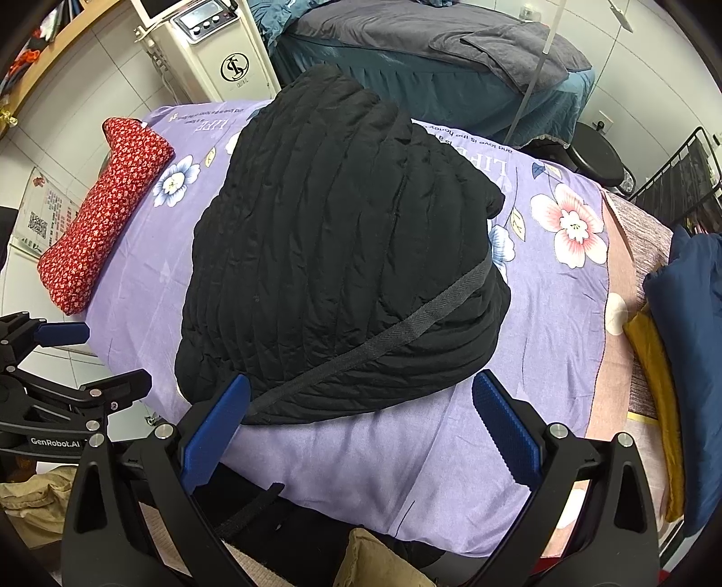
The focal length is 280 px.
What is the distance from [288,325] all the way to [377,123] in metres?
0.172

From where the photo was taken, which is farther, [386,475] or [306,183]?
[386,475]

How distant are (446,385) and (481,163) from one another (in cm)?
38.7

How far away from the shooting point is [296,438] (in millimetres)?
326

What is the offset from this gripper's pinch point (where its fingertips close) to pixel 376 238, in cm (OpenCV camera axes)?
(0.9, -7.2, 4.4)

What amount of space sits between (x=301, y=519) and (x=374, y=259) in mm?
349

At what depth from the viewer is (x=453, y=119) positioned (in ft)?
2.570

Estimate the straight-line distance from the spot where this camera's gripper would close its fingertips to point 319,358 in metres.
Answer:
0.095

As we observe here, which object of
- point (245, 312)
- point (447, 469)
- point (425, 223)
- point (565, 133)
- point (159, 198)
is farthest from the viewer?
point (565, 133)

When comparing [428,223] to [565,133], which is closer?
[428,223]

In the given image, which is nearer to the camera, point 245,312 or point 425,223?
point 425,223

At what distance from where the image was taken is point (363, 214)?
0.174m

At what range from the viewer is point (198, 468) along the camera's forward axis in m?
0.061

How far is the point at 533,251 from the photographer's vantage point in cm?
36.1

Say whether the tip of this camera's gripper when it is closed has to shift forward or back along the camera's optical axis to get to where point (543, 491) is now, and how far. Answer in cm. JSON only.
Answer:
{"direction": "back", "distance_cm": 8.7}

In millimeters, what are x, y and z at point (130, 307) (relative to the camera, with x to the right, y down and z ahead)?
(-448, 24, 400)

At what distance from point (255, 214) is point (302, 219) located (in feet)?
0.175

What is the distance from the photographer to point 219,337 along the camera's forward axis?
262 millimetres

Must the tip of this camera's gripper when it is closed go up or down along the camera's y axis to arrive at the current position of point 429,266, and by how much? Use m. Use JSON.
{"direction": "up", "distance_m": 0.055}

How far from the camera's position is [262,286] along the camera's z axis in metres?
0.209

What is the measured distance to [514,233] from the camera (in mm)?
373

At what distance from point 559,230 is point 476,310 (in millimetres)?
324

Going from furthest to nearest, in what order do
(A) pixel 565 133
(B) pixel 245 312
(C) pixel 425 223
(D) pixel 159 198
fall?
1. (A) pixel 565 133
2. (D) pixel 159 198
3. (B) pixel 245 312
4. (C) pixel 425 223

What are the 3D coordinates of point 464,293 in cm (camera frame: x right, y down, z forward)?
(6.8, -0.1, 17.4)

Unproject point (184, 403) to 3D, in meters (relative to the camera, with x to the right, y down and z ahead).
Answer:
(-0.278, 0.170, 0.349)

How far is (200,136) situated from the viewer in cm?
51.1

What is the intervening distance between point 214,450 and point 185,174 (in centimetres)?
62.0
